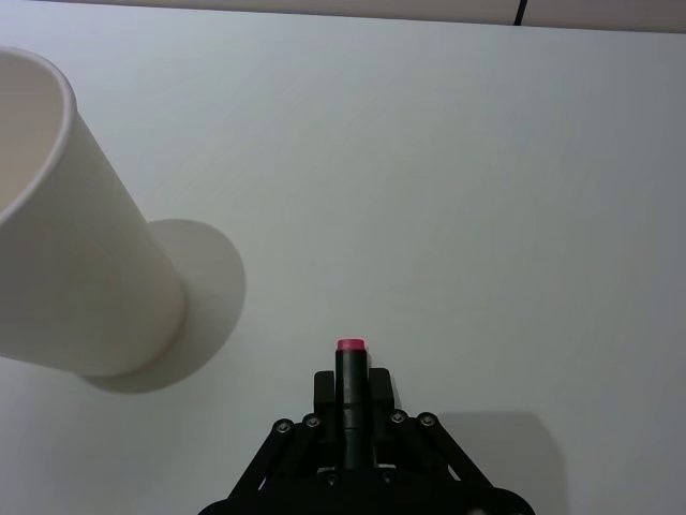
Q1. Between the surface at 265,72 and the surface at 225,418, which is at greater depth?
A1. The surface at 265,72.

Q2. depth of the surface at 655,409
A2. 17.5 centimeters.

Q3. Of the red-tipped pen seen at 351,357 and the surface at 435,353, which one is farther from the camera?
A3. The surface at 435,353.

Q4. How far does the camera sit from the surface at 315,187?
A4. 23.9 centimeters.

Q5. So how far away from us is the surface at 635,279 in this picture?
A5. 20.1 centimeters.

